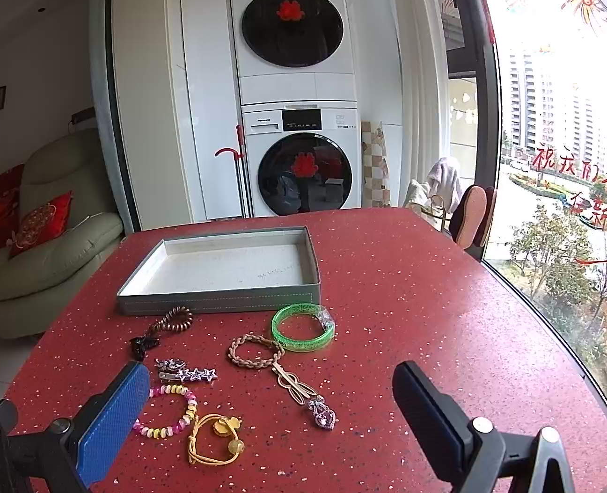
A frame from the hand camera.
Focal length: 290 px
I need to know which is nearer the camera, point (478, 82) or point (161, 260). The nearer one is point (161, 260).
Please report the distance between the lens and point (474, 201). Approximately 87.7 centimeters.
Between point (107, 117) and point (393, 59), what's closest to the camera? That's point (107, 117).
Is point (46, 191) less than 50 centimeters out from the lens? No.
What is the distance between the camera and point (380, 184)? Roughly 161.0 centimeters.
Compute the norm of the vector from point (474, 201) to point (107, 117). Roughly 150.8 centimeters.
